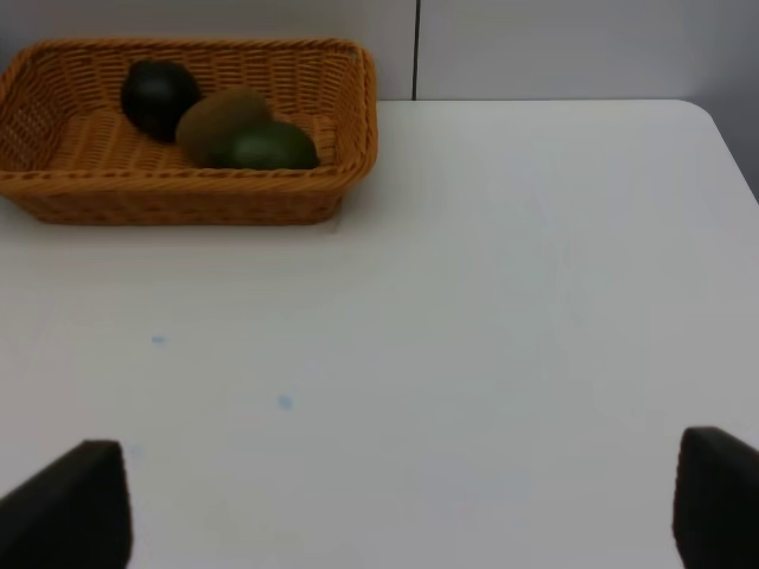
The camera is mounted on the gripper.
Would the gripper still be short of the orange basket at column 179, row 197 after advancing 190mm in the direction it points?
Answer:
Yes
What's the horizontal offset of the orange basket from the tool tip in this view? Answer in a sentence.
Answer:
Taken left-right from the claw, the orange basket is located 133mm to the left.
